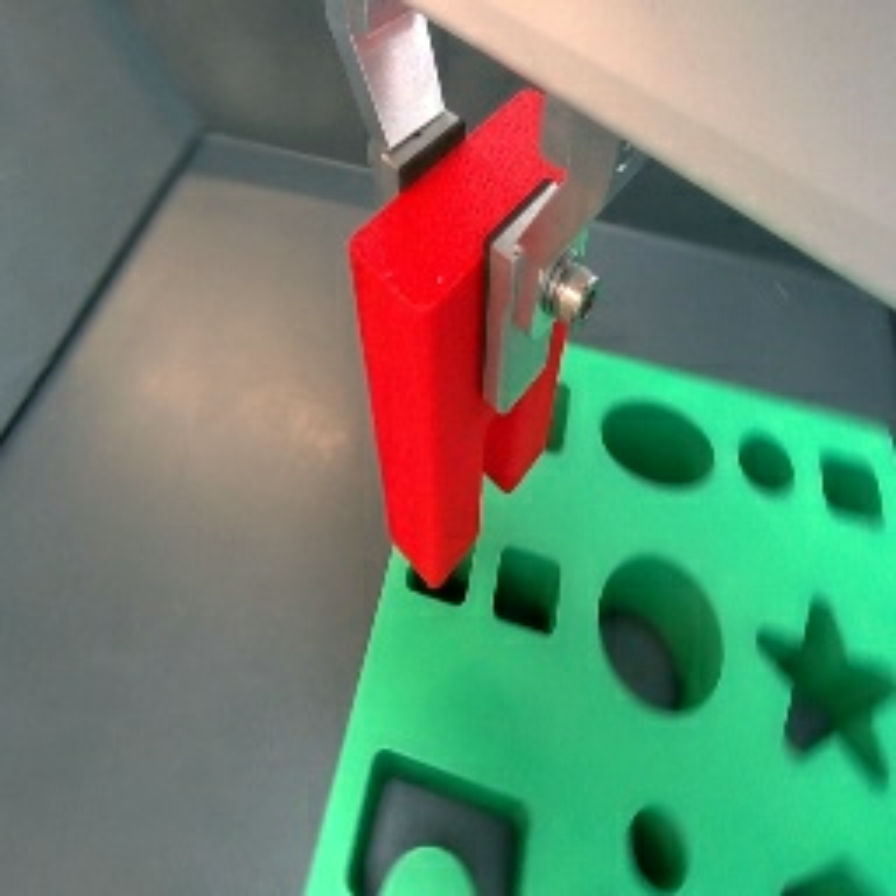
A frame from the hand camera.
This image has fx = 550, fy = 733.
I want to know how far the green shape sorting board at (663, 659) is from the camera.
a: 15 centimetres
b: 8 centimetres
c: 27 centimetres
c

